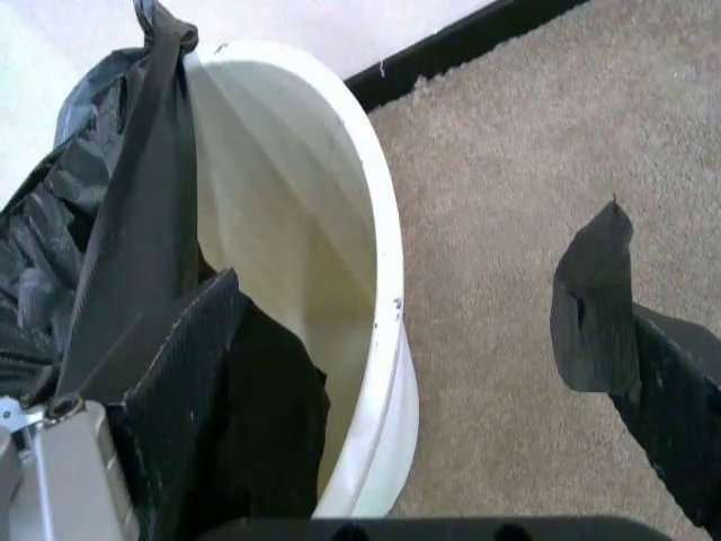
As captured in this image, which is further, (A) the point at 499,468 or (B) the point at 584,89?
(B) the point at 584,89

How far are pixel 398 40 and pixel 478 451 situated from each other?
390 mm

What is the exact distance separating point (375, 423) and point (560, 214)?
1.217 feet

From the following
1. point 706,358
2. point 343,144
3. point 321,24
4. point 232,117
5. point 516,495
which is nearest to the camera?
point 706,358

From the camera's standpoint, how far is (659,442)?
84mm

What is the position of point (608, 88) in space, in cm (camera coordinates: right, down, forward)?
(30.9, -16.9, 44.3)

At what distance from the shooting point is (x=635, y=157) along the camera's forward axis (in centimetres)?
40.7

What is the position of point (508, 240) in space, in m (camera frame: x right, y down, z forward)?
(0.176, -0.027, 0.421)

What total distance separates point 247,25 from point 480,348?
1.271 feet

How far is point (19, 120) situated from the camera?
0.451 metres

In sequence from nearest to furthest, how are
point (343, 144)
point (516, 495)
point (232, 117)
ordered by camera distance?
point (343, 144) < point (232, 117) < point (516, 495)

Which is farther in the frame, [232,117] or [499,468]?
[499,468]

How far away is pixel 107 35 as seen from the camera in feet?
1.333

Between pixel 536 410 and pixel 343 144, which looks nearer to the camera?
pixel 343 144

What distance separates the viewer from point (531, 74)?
0.481 m

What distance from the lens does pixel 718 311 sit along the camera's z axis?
338 millimetres

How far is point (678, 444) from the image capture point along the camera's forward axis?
79 mm

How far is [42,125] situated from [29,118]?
0.012 metres

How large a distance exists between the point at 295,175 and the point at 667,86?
17.60 inches

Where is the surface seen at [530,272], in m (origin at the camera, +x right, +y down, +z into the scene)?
(0.191, 0.000, 0.402)

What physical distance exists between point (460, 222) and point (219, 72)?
1.007 feet

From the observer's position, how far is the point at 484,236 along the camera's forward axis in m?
0.431

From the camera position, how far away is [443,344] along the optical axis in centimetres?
40.6
